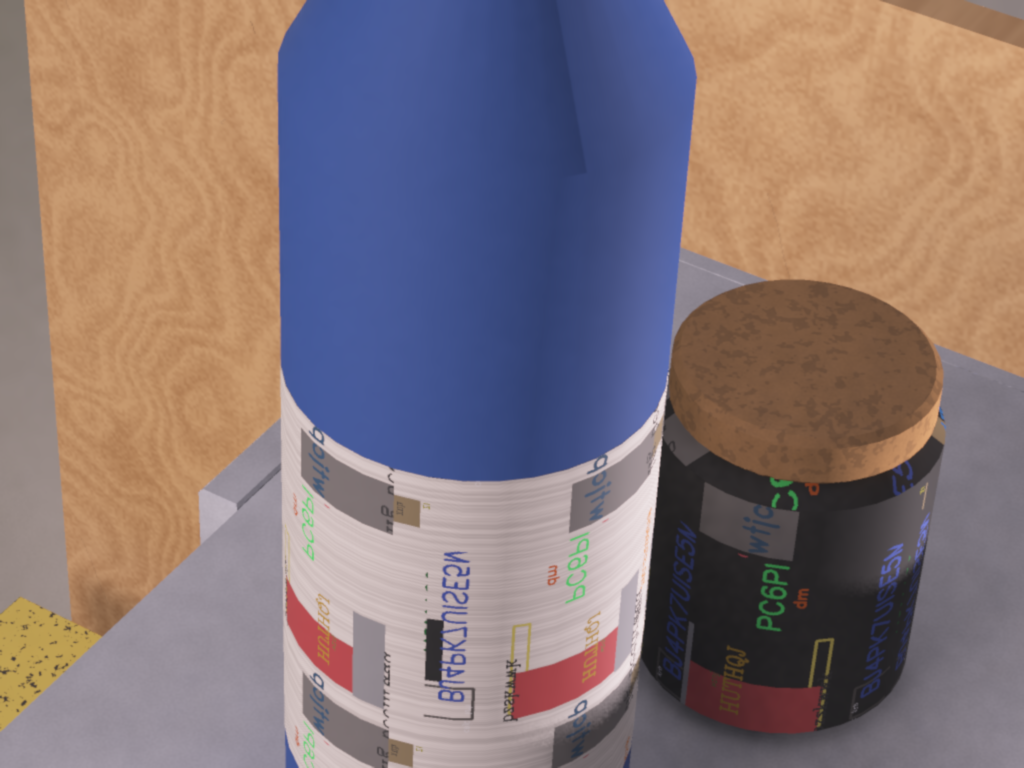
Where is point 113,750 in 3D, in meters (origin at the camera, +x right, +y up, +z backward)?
(-0.106, -0.098, -0.750)

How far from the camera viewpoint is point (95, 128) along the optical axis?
1.40 m

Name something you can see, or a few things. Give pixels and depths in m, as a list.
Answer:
- jar (792,505): 0.708 m

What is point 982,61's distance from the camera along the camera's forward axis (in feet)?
3.62

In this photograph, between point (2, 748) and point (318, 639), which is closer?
point (318, 639)

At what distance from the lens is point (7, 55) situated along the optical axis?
371.0cm

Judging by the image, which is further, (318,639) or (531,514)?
(318,639)

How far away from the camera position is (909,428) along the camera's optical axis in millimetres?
707

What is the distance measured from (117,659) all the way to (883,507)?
0.22m

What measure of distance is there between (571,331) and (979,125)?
57.2 cm

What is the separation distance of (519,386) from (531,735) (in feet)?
0.35

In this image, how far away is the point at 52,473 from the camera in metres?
3.06

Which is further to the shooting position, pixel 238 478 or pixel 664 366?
pixel 238 478

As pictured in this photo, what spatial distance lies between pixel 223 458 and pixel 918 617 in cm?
73.6

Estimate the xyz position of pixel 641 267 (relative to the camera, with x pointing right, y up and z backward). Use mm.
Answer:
(27, 24, -588)

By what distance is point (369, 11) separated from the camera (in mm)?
559

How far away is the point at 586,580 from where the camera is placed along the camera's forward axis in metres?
0.63

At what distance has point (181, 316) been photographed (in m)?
1.45
